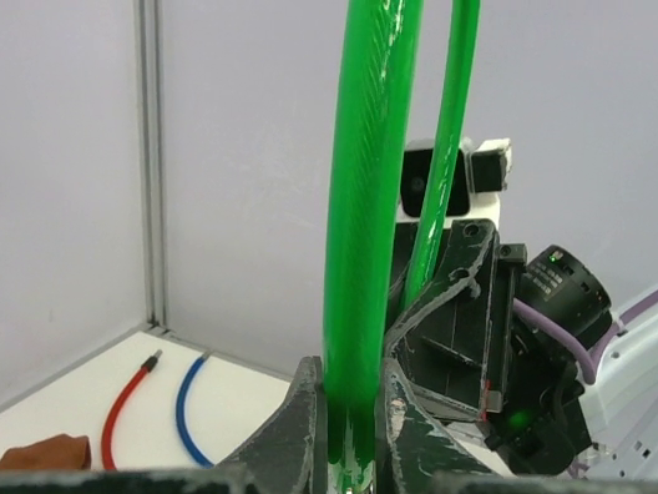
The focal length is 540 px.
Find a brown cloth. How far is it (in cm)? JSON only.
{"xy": [61, 452], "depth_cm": 58.9}
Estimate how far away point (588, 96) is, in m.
0.654
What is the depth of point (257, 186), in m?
0.861
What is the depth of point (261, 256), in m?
0.907
